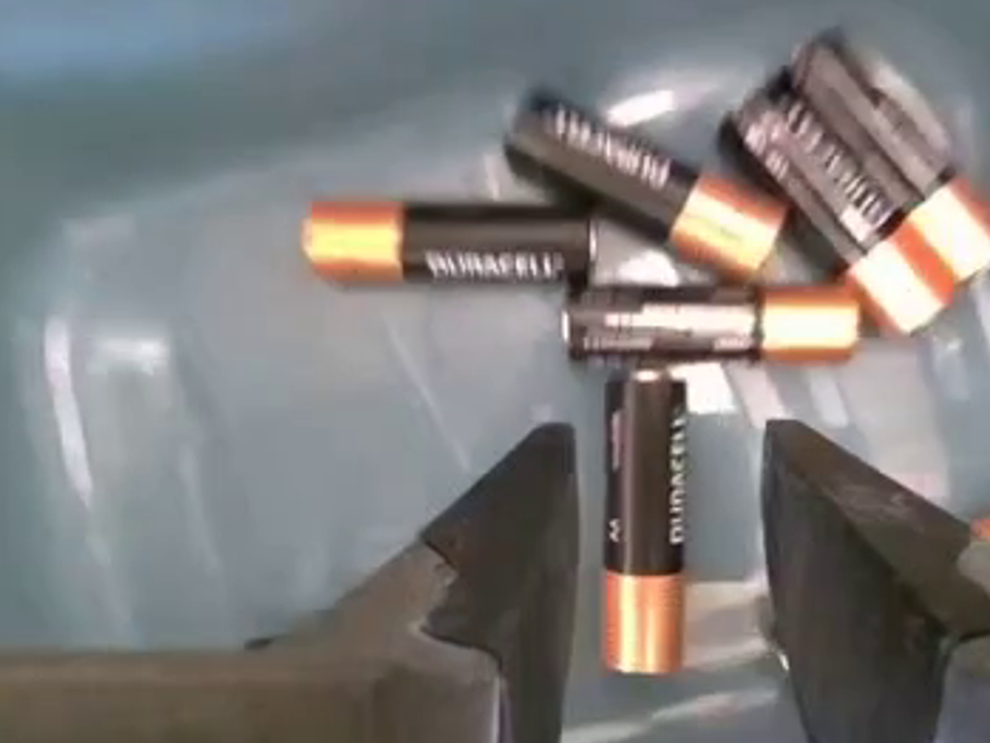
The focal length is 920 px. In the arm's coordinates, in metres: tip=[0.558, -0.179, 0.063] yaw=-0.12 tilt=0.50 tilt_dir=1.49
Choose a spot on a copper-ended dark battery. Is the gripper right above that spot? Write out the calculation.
Copper-ended dark battery: pixel (642, 514)
Spot straight below the gripper: (641, 459)
Gap right in the image ≈ 0.001 m
Gap up in the image ≈ -0.009 m
Image right, in the arm's axes = (cos(yaw), sin(yaw)) = (cos(-0.12), sin(-0.12)) = (0.993, -0.120)
Image up, in the arm's axes = (-sin(yaw), cos(yaw)) = (0.120, 0.993)
Move = gap right × image right + gap up × image up = 0.001 × (0.993, -0.120) + (-0.009) × (0.120, 0.993) = (0.000, -0.009) m
Target = tip + move = (0.558, -0.179) + (0.000, -0.009) = (0.558, -0.188) m
Length of the move = √(0.000² + (-0.009)²) = 0.009 m
Lined up (within 0.02 m)? 0.009 < 0.02, so yes
